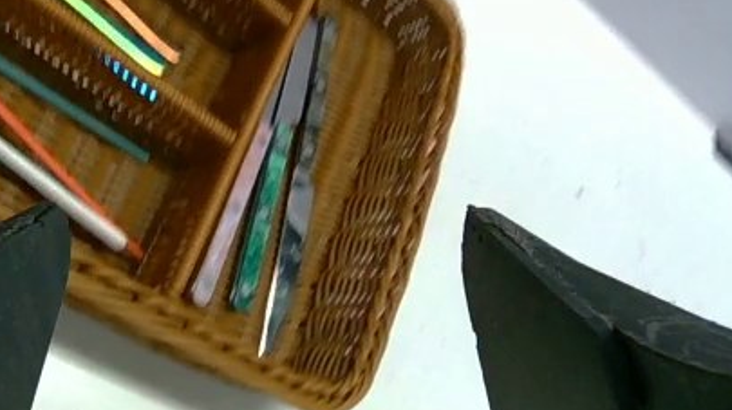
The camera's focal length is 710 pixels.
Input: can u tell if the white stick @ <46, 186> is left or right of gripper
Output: left
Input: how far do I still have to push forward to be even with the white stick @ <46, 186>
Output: 11.4cm
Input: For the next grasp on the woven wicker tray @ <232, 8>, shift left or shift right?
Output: left
